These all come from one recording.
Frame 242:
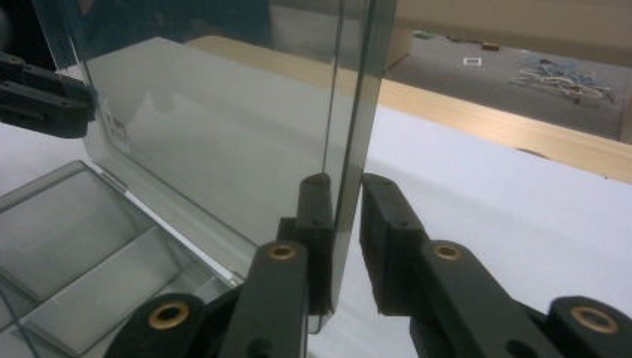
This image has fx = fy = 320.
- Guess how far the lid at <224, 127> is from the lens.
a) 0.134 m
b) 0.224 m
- a
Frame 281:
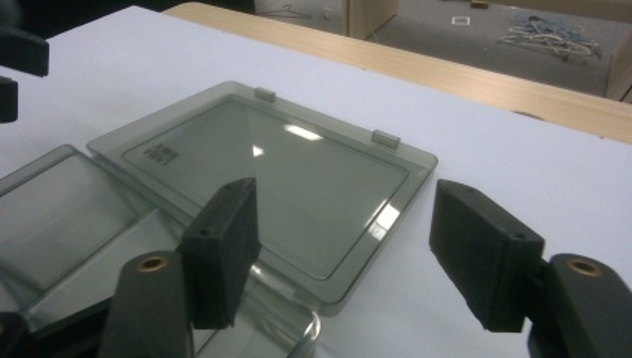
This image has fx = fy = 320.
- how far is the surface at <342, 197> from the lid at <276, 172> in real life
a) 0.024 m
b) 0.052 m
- b
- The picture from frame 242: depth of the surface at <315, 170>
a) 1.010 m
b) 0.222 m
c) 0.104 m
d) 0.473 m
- c
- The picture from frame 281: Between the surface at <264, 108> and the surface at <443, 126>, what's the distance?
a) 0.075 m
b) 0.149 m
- b
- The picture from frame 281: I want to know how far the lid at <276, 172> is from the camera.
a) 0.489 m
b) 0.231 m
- b
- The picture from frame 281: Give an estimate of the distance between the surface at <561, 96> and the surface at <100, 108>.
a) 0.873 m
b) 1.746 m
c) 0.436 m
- c
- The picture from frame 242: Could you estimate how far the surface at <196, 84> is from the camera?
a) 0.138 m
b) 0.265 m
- a
